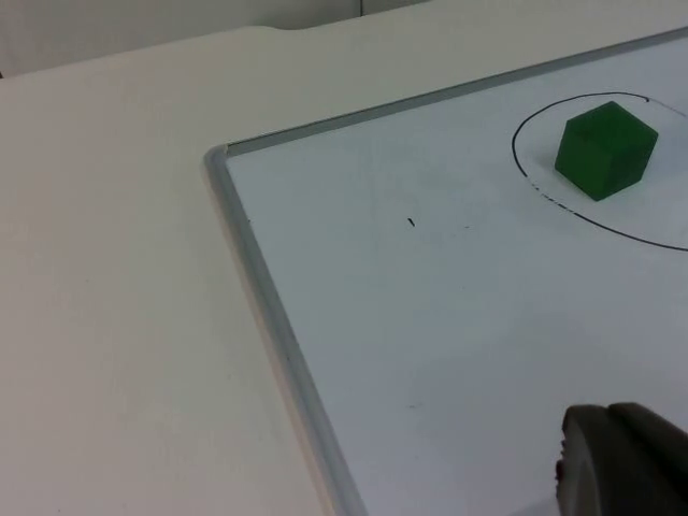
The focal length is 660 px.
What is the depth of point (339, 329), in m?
0.460
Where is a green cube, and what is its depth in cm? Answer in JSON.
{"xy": [604, 149], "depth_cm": 50.2}
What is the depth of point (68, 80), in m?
0.670
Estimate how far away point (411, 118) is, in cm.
61.3
